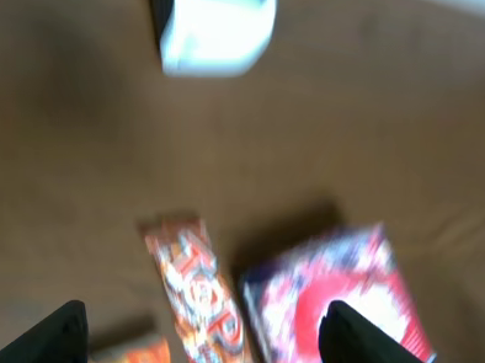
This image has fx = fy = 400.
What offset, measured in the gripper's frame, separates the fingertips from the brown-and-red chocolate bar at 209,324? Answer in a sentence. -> Head 0.2 in to the right, 5.6 in down and 5.4 in forward.
